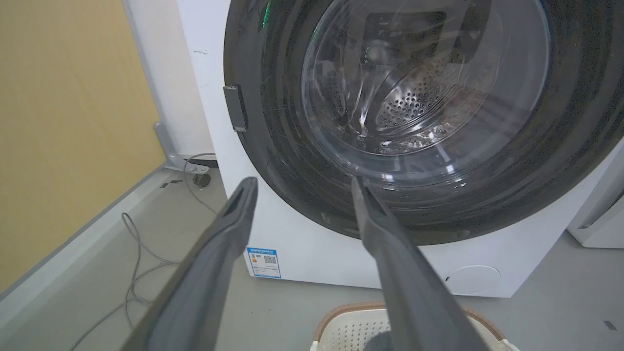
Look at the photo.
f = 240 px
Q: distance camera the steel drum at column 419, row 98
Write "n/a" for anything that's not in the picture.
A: 35.4 centimetres
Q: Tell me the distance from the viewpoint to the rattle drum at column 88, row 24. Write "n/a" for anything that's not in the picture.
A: n/a
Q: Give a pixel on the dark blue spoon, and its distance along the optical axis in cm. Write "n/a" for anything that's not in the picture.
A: n/a
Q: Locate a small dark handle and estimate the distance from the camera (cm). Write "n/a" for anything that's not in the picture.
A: column 236, row 108, 30.3 centimetres
